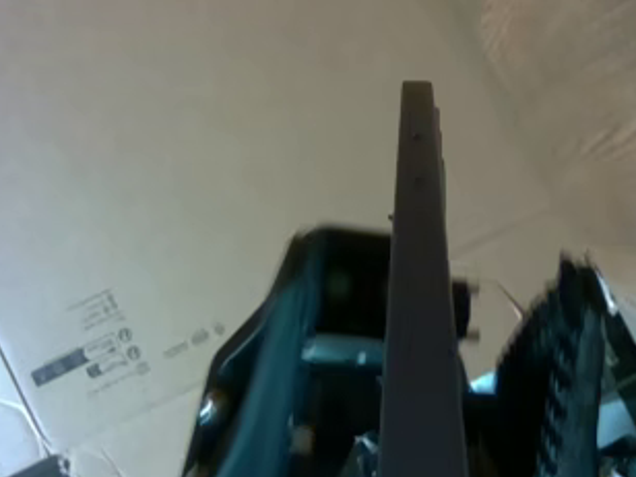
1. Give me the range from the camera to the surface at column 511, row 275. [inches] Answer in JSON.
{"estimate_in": 31.7}
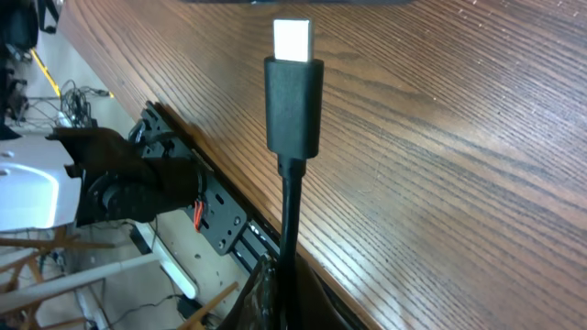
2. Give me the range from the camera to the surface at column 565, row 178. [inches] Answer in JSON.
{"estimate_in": 8.3}
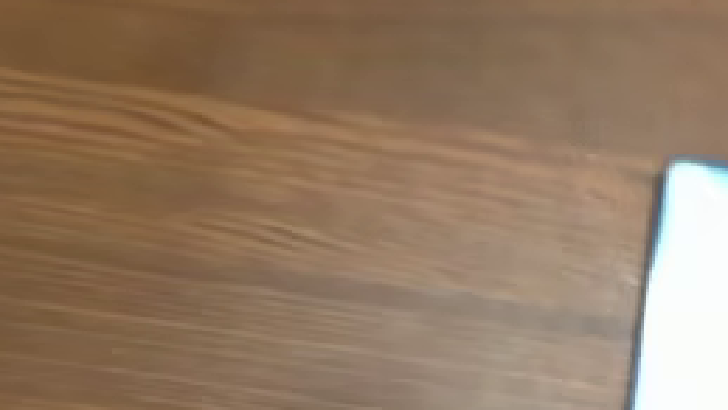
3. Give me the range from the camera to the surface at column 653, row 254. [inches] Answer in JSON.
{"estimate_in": 14.8}
